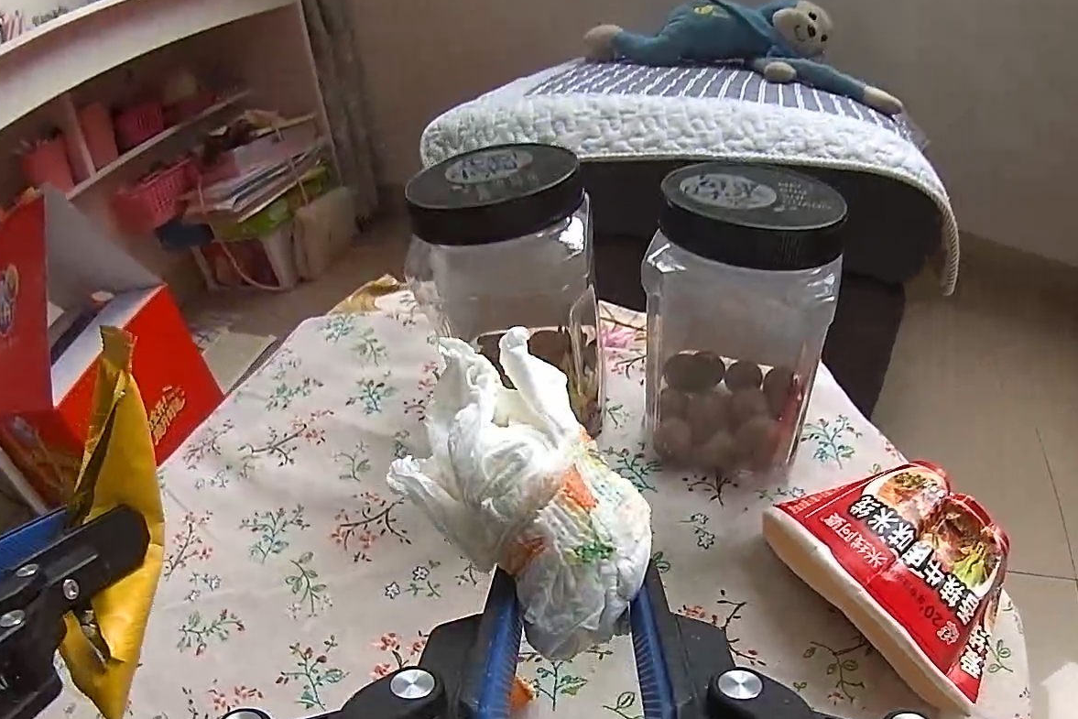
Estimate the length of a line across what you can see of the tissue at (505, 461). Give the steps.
True span ~ 5.5 cm
Edge pixels: (437, 385), (629, 600)
Span in the image = sqrt((629 - 437)**2 + (600 - 385)**2) = 288 px
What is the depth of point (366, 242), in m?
1.213
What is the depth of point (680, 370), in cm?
28.4
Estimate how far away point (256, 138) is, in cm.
89.0
